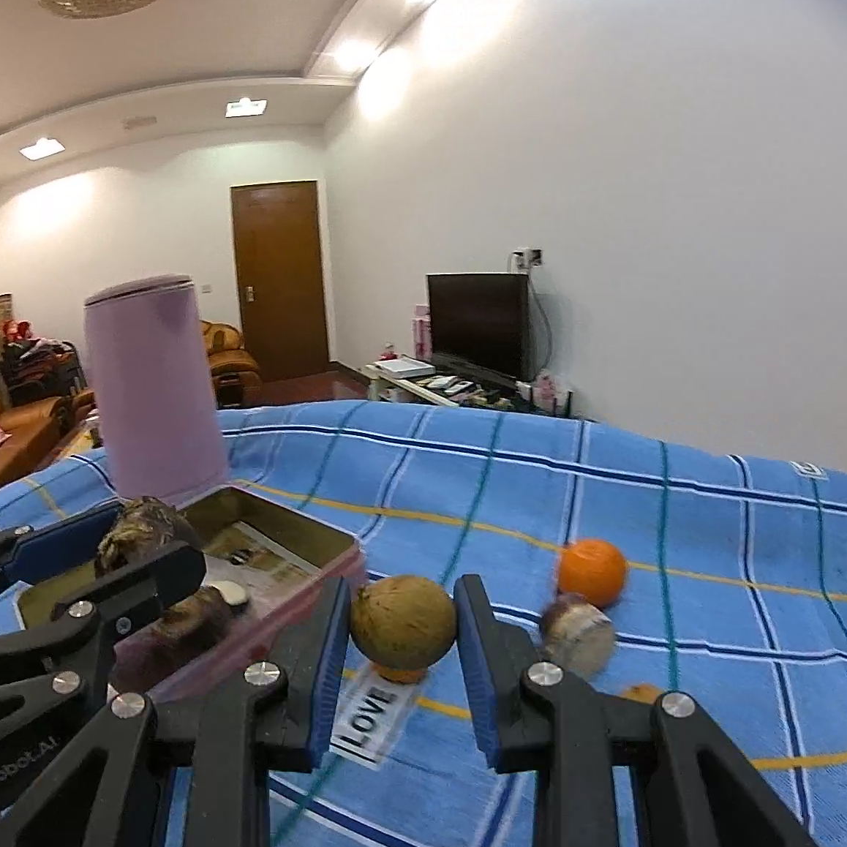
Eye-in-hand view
Turning the picture 90 degrees clockwise into portrait, which half would hold the cloth seen at <752, 561>, the bottom or top?
1: bottom 2: top
1
To centre the cloth seen at <752, 561> in the next shot, should the wrist yaw right or left?
1: right 2: left
1
